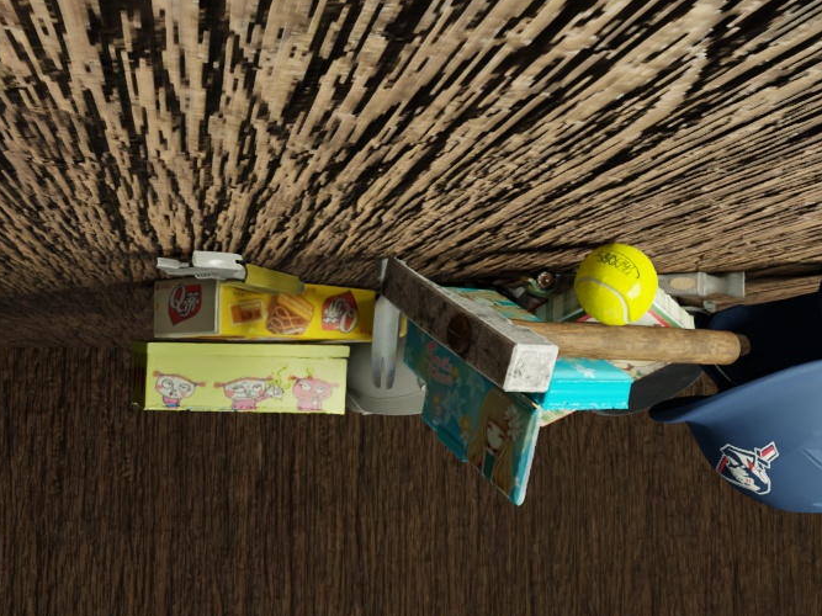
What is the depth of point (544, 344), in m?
0.948
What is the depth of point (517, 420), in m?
0.958
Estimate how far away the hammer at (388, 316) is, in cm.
114.8
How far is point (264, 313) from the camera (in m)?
1.207
